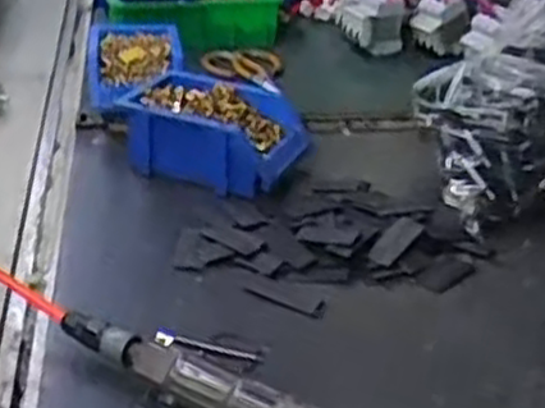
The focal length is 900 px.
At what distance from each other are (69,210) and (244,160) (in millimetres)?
177

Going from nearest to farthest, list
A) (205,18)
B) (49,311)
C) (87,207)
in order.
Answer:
1. (49,311)
2. (87,207)
3. (205,18)

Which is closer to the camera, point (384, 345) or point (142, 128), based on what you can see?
point (384, 345)

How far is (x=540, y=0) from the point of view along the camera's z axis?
0.907 m

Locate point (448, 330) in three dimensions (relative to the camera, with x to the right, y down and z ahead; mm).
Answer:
(143, 103, 740)

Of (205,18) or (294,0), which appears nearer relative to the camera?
(205,18)

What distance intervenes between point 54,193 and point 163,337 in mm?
319

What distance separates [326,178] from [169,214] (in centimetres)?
18.2

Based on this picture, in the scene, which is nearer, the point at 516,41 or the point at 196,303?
the point at 196,303

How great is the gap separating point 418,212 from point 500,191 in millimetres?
80

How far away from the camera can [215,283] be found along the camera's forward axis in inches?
30.50

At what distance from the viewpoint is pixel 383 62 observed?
1242mm

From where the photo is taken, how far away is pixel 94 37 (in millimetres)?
1069

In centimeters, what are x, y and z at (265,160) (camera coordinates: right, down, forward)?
(-0.7, -4.3, 88.9)

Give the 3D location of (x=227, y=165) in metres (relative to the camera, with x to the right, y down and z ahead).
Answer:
(-0.045, -0.038, 0.890)

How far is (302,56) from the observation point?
123.2cm

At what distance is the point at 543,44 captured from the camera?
3.047 feet

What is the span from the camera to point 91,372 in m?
0.676

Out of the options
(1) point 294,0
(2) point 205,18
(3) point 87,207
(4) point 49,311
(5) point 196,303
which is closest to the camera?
(4) point 49,311

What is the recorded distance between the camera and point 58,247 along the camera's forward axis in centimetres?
81.4

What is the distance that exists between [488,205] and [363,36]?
1.473 ft

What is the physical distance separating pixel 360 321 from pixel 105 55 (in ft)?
1.521

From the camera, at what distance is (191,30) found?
1210 millimetres
